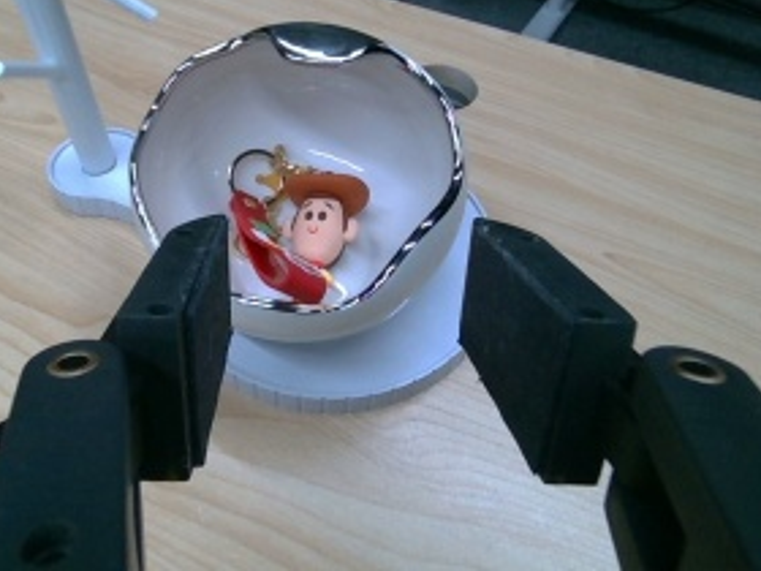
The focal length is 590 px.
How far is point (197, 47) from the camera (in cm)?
43.4
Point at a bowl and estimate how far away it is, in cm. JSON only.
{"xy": [300, 91], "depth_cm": 29.0}
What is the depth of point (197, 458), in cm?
8.0
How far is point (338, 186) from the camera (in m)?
0.274
